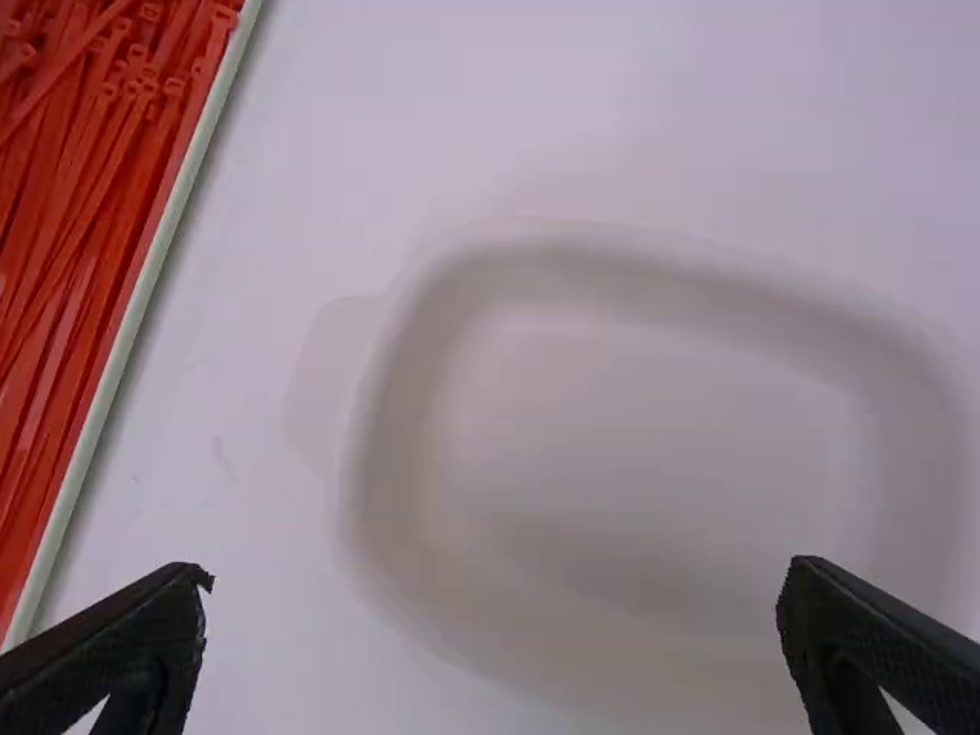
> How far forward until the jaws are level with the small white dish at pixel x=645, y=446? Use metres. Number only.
0.117
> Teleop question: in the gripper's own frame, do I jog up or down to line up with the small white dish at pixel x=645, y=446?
down
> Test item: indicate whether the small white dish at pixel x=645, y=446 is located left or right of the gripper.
right
